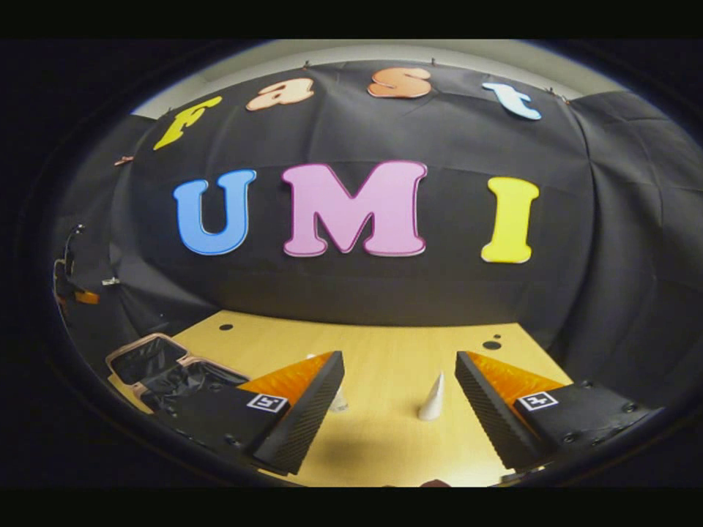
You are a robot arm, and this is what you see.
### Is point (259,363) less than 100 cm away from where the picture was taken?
yes

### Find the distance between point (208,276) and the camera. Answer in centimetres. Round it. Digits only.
69

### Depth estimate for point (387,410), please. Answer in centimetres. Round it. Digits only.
33

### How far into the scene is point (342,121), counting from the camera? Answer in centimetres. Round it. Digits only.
45

